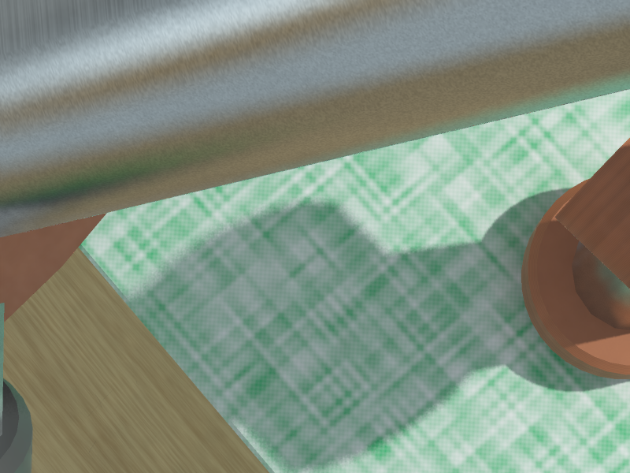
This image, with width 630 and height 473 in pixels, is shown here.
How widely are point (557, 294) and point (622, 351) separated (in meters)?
0.040

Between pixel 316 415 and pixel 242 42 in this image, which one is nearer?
pixel 242 42

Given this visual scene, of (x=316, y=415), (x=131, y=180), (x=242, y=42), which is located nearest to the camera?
(x=242, y=42)

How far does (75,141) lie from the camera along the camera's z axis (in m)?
0.265

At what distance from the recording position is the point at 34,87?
262 mm

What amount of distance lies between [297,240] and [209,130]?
56.7 centimetres

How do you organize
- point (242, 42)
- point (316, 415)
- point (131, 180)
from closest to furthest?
point (242, 42), point (131, 180), point (316, 415)

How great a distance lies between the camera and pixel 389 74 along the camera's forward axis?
0.236 metres

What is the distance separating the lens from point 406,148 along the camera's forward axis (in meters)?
0.829

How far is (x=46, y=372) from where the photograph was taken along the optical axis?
1.661 metres

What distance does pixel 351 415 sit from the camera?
807mm

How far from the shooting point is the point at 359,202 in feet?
2.704

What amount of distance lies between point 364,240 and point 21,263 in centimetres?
50.2

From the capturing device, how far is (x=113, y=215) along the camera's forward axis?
824mm

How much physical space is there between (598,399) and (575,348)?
43 millimetres

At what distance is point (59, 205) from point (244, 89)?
2.05 inches

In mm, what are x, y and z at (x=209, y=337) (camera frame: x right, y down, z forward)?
(-52, 50, 813)

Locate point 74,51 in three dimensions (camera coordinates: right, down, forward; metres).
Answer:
(-0.037, -0.029, 0.256)

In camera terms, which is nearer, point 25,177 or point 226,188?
point 25,177

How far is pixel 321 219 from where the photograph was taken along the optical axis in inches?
32.39

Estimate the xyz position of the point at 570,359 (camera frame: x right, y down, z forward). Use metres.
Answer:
(0.123, 0.059, 0.792)
